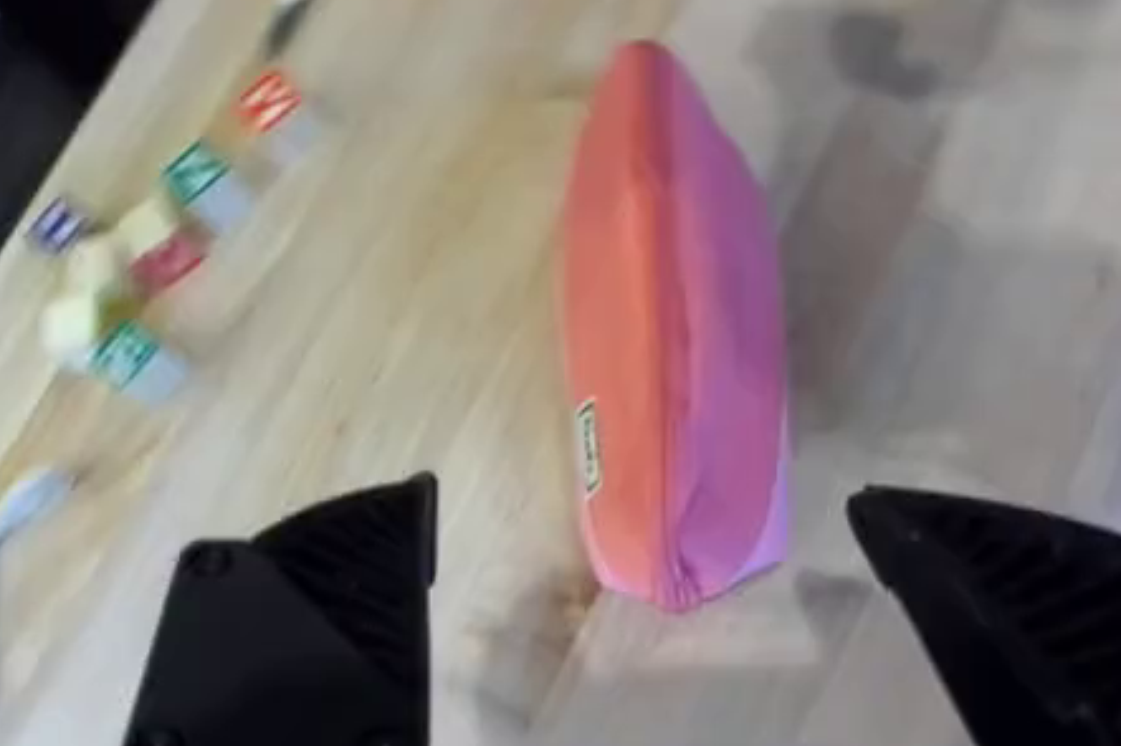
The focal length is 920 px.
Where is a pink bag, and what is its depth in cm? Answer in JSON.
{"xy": [676, 324], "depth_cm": 32.4}
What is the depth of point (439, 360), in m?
0.44
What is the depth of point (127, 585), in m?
0.46
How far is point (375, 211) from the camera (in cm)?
48.0
